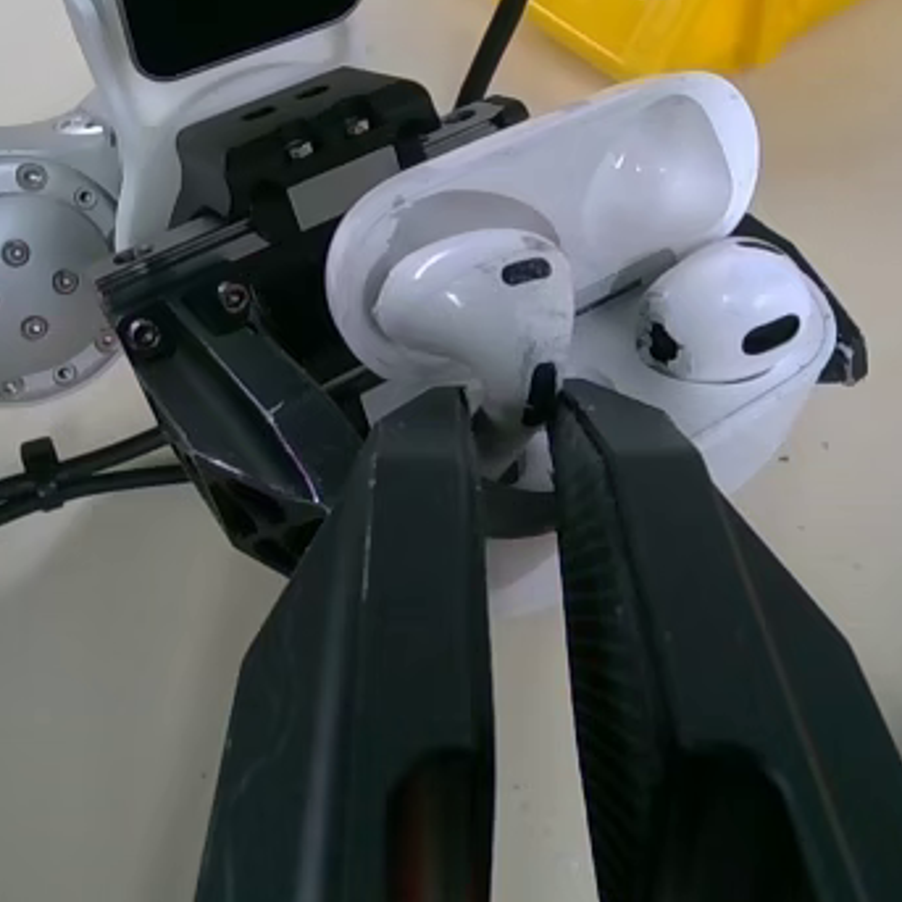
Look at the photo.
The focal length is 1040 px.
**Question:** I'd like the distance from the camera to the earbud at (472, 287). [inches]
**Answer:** 4.3in.

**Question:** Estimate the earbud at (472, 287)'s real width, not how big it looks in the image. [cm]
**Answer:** 2.0cm.

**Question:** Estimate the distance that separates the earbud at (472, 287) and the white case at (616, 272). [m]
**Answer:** 0.025m.

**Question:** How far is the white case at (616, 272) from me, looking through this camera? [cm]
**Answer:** 12.7cm.

